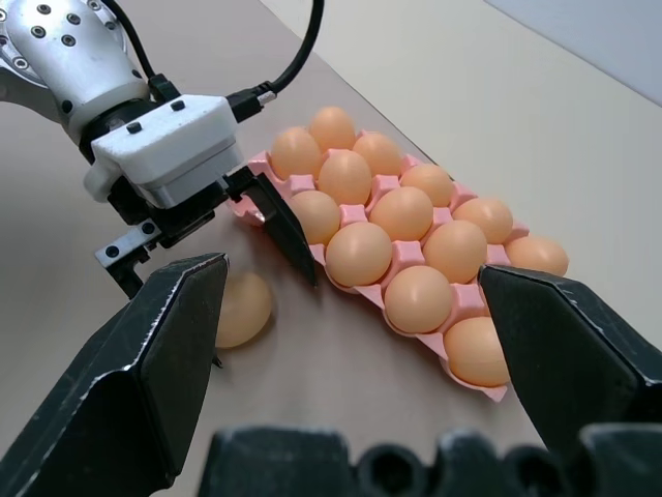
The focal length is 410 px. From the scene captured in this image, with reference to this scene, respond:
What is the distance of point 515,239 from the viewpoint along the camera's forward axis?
0.292m

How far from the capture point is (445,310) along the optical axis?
0.763 ft

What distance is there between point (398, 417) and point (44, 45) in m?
0.256

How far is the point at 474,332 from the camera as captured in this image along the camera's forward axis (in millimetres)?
228

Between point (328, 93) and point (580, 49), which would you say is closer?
point (328, 93)

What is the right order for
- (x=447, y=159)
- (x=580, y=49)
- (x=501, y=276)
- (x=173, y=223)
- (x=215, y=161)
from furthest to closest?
1. (x=580, y=49)
2. (x=447, y=159)
3. (x=173, y=223)
4. (x=215, y=161)
5. (x=501, y=276)

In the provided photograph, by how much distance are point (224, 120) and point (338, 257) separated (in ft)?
0.364

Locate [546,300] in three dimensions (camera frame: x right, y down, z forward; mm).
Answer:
(41, 10, 75)

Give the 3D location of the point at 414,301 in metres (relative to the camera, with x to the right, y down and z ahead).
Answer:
(0.049, 0.031, 0.229)

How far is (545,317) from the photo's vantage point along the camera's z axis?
0.075m

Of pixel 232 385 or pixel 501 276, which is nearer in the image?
pixel 501 276

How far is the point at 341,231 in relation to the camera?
0.256 m

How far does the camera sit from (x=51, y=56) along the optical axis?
18.4 centimetres

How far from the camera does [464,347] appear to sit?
22.6 cm

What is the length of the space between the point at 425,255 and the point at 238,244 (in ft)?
0.425

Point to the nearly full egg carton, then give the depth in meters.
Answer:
(455, 300), 0.247 meters

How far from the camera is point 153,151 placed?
14.8cm

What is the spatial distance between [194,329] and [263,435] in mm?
35
